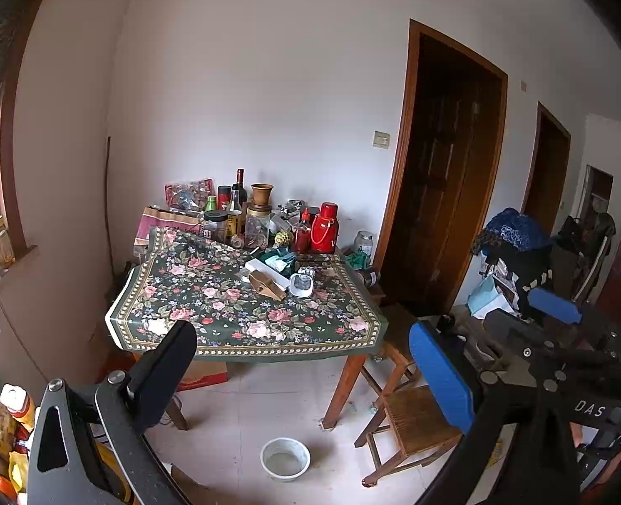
1. How far off is the spot at pixel (314, 307) from whoever took this picture? Roughly is fine. Tell me briefly.
That's 0.7 m.
2. Which is nearer to the camera, would you say: the spot at pixel (379, 318) or the spot at pixel (367, 236)? Tell me briefly.
It looks like the spot at pixel (379, 318) is nearer.
3. Tell me by how much the spot at pixel (413, 218) is farther from the camera than the spot at pixel (168, 194). Roughly is fine. Tell me briefly.
The spot at pixel (413, 218) is farther by 1.1 m.
